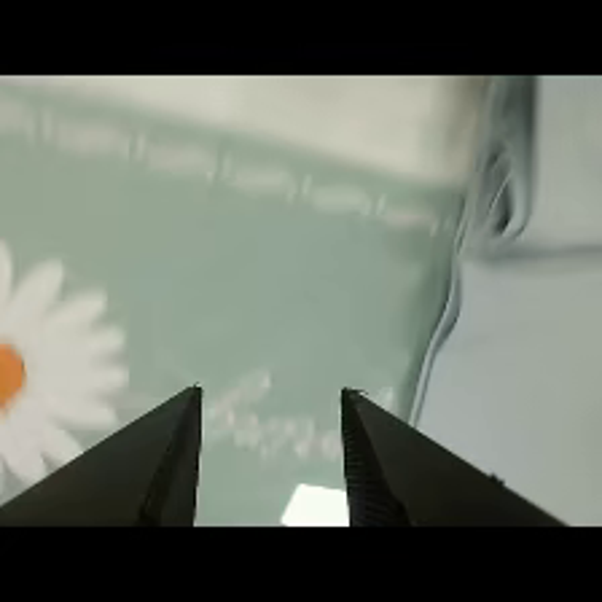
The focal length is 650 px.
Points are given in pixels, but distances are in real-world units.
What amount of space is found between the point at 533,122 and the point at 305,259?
12.2 cm

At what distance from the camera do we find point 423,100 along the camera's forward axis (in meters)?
0.280

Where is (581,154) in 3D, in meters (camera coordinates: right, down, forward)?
(0.142, -0.074, 0.305)

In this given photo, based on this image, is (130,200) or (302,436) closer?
(130,200)

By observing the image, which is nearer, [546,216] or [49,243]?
[49,243]

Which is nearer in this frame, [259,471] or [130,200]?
[130,200]

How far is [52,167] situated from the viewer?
0.252 meters

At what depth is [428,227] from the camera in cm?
29.9

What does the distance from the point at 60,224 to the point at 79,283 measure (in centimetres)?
2.5

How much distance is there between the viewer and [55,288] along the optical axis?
264mm

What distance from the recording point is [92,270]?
26.6cm

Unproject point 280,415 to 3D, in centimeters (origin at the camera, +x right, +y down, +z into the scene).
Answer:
(0.0, 5.0, 30.9)

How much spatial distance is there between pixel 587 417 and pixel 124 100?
0.287m

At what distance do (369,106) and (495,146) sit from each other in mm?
64

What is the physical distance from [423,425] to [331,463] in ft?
0.168

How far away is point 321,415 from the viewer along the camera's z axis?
1.032 ft

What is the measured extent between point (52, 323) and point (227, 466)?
106 millimetres

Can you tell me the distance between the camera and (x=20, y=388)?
27.4 centimetres

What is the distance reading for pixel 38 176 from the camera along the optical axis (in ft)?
0.826

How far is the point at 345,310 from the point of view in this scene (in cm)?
30.0

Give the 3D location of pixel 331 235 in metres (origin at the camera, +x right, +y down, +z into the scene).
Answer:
(0.023, -0.034, 0.287)
